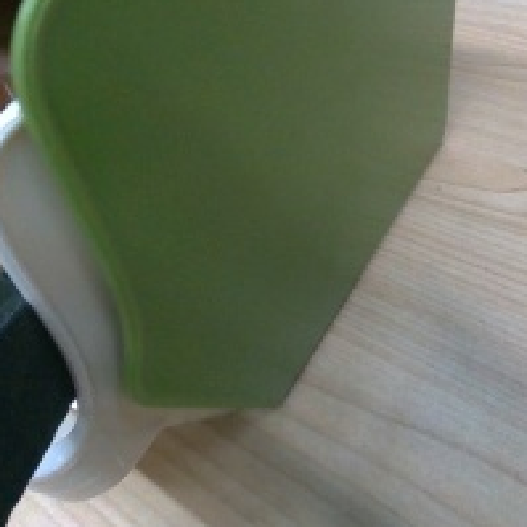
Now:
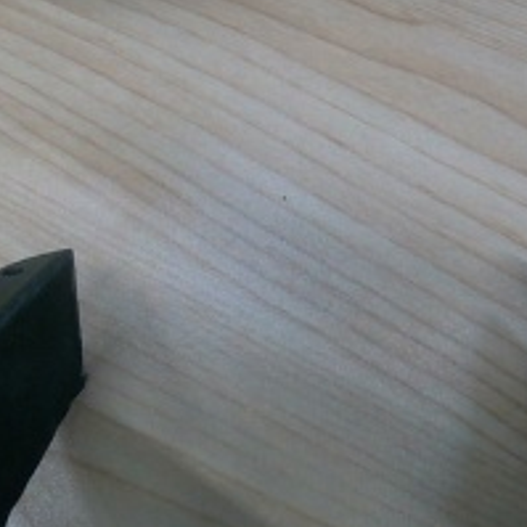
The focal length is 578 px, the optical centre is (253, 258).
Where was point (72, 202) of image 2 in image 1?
out of view
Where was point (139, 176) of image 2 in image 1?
out of view
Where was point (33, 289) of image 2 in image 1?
on the gripper
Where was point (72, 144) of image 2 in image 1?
out of view
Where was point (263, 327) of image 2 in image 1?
out of view
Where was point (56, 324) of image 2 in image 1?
on the gripper
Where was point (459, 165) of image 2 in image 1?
out of view
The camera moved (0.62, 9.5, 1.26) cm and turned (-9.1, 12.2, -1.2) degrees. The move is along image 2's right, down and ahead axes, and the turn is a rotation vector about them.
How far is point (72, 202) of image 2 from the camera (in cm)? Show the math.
In image 1: out of view, so can't triangulate
Estimated depth ≈ 11.7 cm
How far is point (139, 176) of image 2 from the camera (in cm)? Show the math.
In image 1: out of view, so can't triangulate
Estimated depth ≈ 12.0 cm
